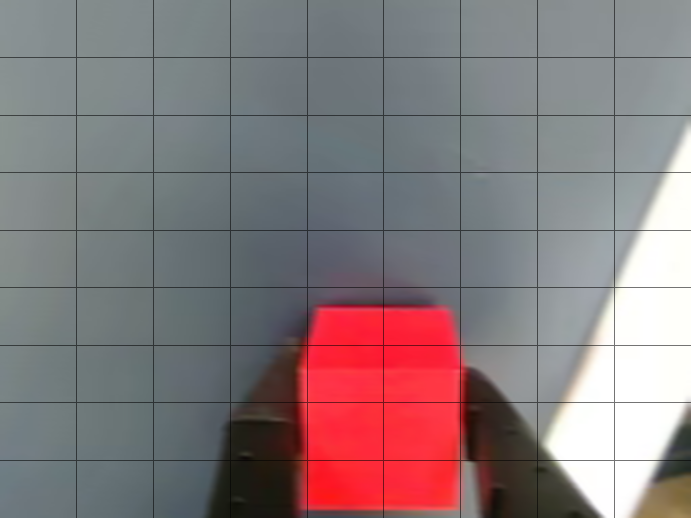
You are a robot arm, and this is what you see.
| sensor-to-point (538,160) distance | 6.2 inches |
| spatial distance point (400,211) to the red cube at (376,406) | 2.1 inches |
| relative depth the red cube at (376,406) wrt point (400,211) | -1.3 inches |
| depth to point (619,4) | 5.9 inches |
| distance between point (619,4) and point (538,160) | 1.6 inches |
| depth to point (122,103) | 6.2 inches |
